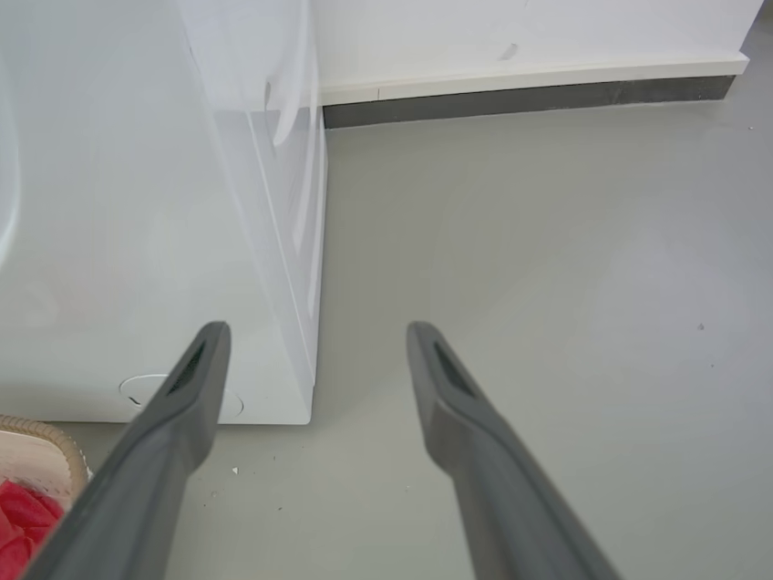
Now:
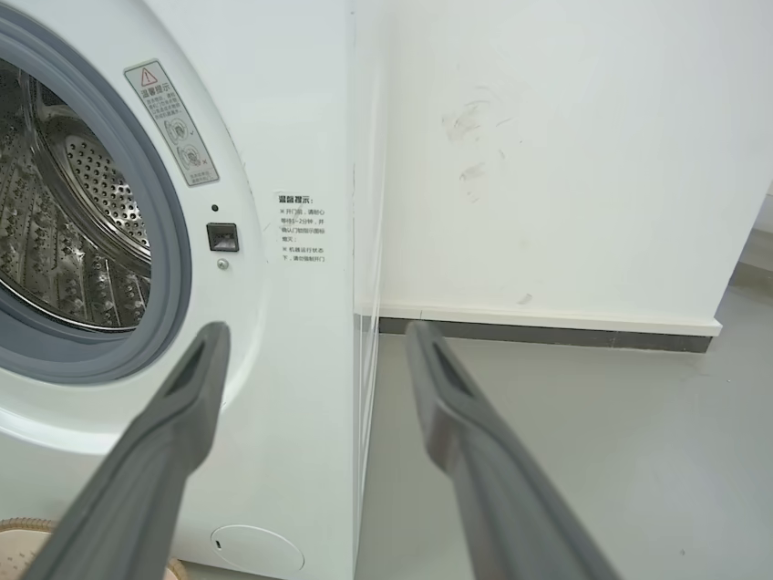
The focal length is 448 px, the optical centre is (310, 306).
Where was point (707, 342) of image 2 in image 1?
[728, 83]
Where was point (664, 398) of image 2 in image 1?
[678, 158]
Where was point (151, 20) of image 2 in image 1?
out of view
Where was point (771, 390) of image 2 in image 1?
out of view
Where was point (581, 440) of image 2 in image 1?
[578, 218]
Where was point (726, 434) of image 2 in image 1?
[750, 191]
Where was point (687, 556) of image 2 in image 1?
[705, 334]
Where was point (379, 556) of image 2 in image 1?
[342, 383]
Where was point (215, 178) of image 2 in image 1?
out of view
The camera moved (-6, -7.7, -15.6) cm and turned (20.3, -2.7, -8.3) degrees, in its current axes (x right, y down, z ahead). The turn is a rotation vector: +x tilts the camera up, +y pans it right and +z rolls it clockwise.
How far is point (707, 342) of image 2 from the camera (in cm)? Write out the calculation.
Match in image 1: (728, 83)
Lens distortion: too large to triangulate
Estimated depth ≈ 90.1 cm
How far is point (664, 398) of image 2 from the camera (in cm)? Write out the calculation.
Match in image 1: (678, 158)
Lens distortion: too large to triangulate
Estimated depth ≈ 81.6 cm
